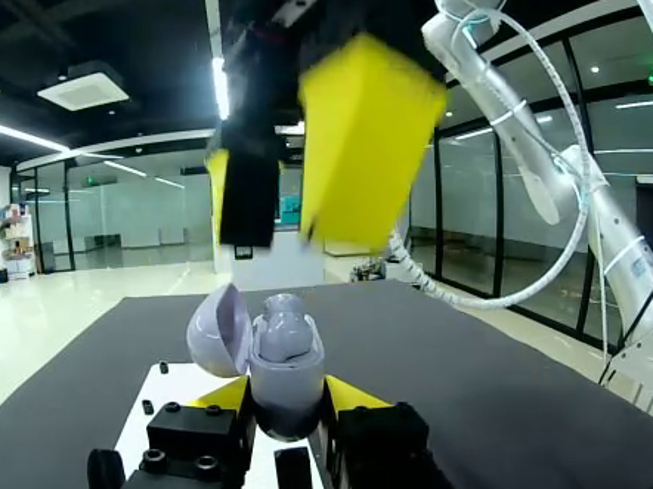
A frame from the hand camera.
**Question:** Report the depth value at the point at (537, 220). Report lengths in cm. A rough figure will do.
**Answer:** It's about 223 cm away.

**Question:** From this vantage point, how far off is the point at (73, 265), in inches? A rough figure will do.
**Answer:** Looks like 162 in.

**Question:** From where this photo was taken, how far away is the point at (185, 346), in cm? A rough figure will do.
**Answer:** It's 39 cm away.

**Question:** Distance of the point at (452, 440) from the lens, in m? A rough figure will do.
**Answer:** That's 0.20 m.

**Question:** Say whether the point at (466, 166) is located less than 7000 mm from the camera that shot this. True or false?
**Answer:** true

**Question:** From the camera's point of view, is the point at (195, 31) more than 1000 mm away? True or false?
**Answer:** true

